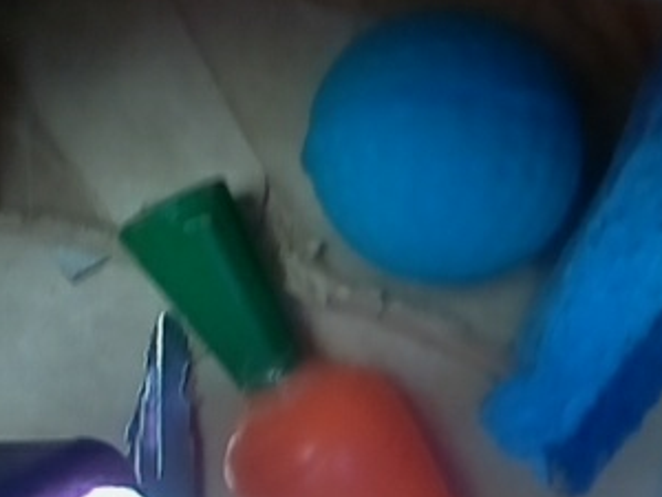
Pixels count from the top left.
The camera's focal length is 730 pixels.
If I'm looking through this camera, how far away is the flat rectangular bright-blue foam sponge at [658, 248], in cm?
9.5 cm
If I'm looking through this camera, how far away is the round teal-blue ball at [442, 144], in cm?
10.1 cm
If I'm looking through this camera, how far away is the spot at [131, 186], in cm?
13.3 cm
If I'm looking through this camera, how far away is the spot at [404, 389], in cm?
13.2 cm
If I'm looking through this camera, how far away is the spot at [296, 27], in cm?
13.6 cm
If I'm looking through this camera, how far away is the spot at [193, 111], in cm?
13.5 cm
